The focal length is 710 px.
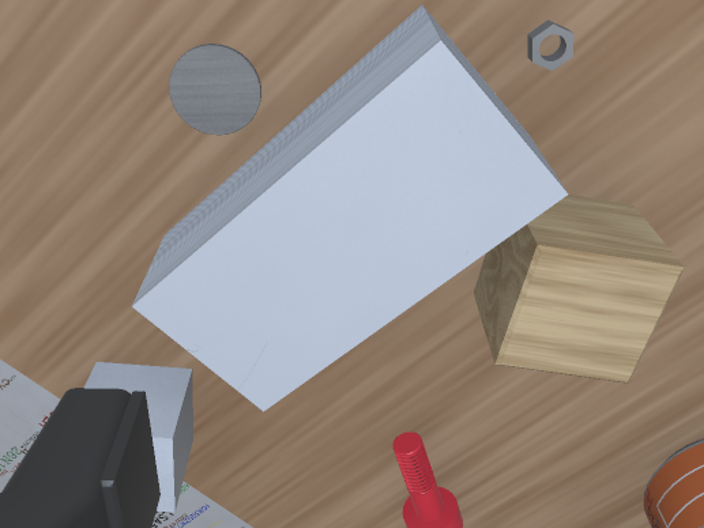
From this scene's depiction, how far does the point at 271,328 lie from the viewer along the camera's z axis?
0.171 meters

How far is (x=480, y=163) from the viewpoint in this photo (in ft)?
0.490

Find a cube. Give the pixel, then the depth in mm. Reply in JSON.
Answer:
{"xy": [576, 290], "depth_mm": 167}

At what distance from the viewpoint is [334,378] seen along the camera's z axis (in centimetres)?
22.5

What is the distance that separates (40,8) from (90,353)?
0.104 m

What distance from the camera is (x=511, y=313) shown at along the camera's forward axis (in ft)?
0.566

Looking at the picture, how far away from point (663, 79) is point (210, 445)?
0.176 meters

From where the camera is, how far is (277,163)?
0.529 ft

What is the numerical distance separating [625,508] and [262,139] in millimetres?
184

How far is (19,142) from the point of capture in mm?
183

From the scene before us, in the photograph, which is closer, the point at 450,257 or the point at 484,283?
the point at 450,257

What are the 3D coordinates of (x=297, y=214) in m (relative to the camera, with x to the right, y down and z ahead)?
(-0.012, -0.011, 0.155)

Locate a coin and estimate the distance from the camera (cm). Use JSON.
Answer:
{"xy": [215, 89], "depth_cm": 17.4}

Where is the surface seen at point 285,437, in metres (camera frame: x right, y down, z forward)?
(-0.022, 0.058, 0.238)

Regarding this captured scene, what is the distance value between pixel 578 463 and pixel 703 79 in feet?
0.435

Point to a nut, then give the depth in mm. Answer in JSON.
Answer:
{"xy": [558, 53], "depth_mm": 171}

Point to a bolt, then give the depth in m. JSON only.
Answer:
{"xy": [428, 505], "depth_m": 0.234}

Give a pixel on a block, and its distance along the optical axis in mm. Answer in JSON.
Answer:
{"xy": [347, 217], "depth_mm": 155}

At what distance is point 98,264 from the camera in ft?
0.664

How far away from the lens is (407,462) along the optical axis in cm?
22.4
